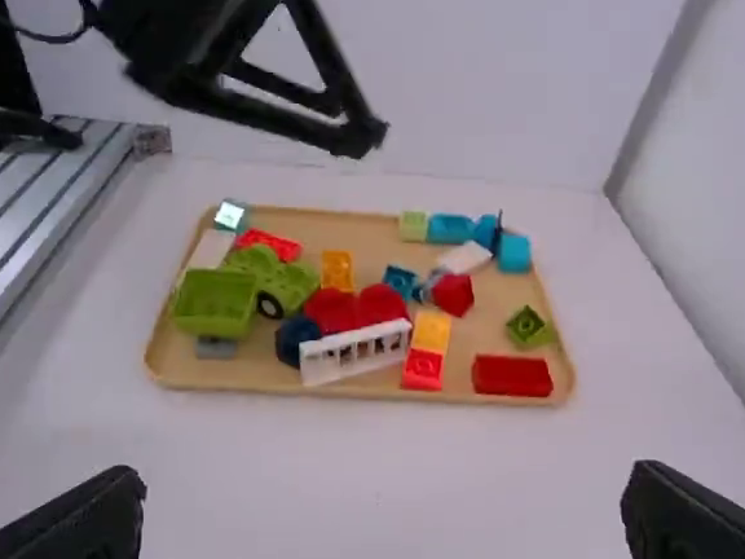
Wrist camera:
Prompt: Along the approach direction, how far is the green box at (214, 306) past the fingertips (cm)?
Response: 33.9 cm forward.

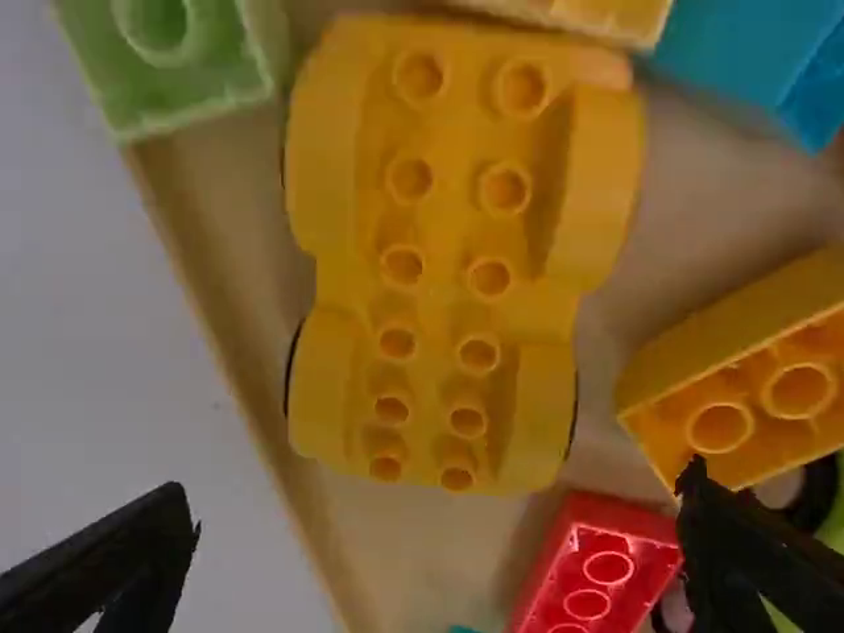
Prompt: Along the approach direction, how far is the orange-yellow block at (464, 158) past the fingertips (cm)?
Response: 2.3 cm forward.

